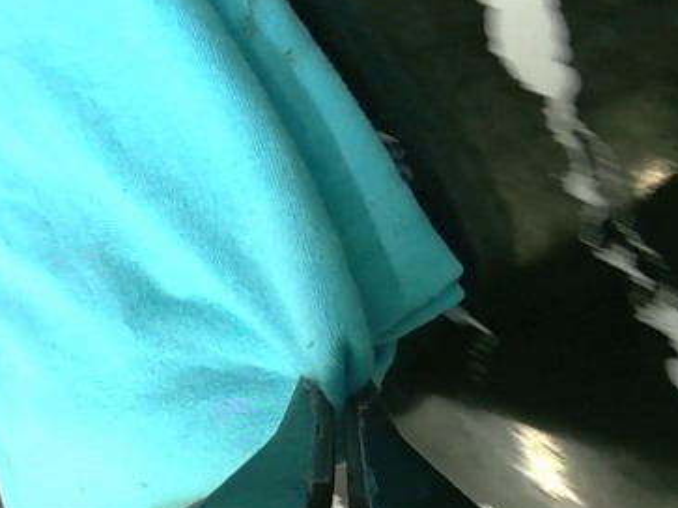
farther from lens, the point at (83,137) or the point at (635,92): the point at (83,137)
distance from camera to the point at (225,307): 15.4 cm
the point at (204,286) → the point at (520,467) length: 7.4 cm
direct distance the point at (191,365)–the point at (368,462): 7.9 cm
